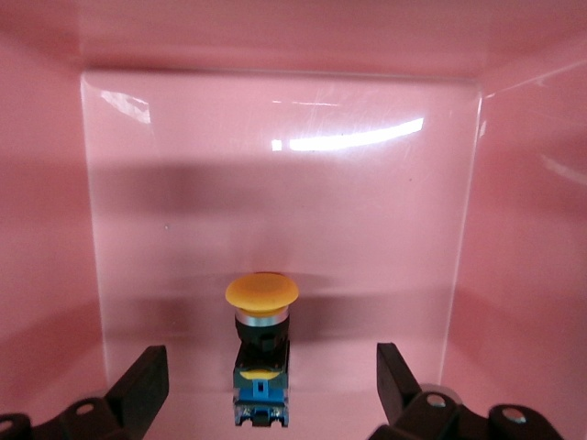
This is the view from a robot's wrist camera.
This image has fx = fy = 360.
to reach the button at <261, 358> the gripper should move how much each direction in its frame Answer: left 0.7cm, then down 1.6cm, then forward 2.3cm
